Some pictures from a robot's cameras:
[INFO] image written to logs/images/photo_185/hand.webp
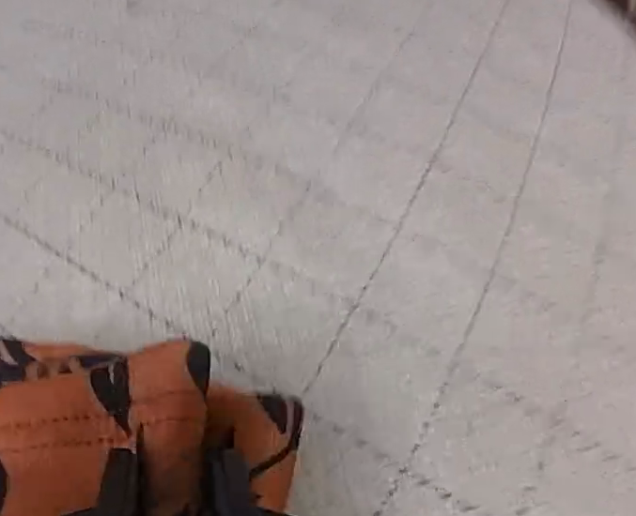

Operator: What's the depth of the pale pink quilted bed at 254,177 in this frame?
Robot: approx. 24.9 cm
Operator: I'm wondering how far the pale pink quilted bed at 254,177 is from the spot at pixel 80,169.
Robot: approx. 8.4 cm
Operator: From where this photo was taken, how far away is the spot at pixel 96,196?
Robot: approx. 24.4 cm
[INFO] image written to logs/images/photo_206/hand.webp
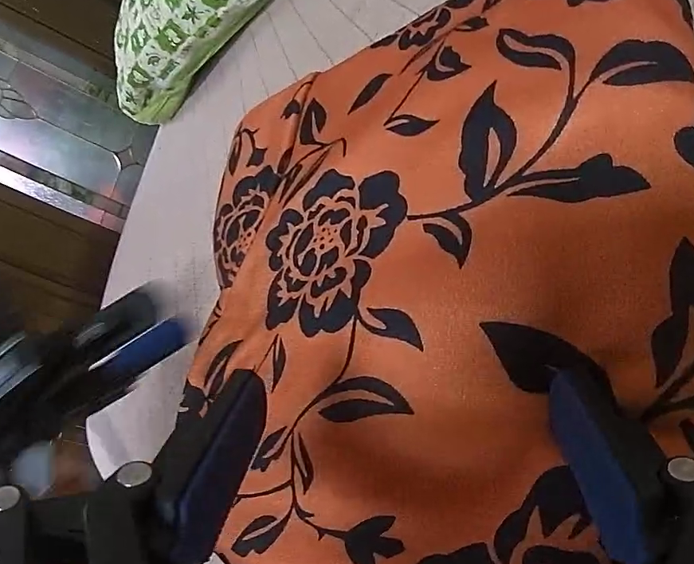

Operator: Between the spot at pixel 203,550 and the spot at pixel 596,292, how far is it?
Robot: approx. 9.8 cm
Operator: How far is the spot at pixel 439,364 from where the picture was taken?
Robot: approx. 12.3 cm
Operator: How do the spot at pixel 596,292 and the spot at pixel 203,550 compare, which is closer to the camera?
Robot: the spot at pixel 203,550
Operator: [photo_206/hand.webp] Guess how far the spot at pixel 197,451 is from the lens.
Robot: approx. 8.7 cm
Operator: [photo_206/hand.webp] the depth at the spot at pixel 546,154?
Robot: approx. 11.7 cm
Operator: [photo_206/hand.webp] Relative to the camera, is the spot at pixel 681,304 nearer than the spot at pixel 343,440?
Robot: yes
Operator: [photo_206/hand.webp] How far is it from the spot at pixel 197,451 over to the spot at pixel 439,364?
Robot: approx. 6.4 cm
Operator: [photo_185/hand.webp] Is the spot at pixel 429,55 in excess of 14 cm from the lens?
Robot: yes
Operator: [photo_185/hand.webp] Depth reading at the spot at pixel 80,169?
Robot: approx. 25.6 cm
